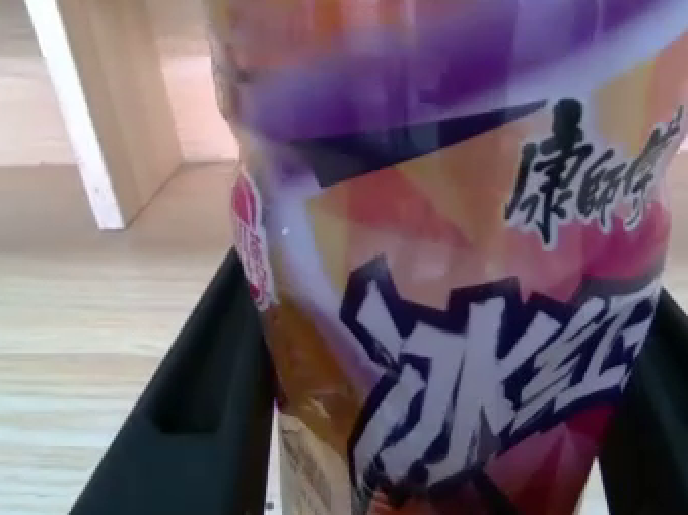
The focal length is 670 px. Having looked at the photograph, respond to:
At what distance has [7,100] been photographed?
0.51m

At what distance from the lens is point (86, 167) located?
0.41 m

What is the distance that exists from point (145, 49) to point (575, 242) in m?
0.43

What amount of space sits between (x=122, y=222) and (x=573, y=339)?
0.39 m

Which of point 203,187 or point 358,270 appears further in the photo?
point 203,187

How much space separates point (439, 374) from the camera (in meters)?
0.07

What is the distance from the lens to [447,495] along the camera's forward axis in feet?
0.27

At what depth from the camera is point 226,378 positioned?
0.09 m

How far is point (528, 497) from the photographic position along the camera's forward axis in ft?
0.27

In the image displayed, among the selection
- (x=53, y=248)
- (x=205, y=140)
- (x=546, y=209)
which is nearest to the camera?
(x=546, y=209)

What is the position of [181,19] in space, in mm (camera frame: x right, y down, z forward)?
(-106, -156, 440)

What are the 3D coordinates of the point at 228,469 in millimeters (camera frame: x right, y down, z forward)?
(-13, 24, 76)

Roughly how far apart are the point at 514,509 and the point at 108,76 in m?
0.40

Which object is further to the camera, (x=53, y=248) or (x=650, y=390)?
(x=53, y=248)

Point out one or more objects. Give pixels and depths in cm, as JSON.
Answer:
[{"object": "bottle", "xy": [471, 242], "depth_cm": 6.6}]

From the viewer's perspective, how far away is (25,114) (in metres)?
0.52

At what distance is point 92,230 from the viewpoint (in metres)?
0.43
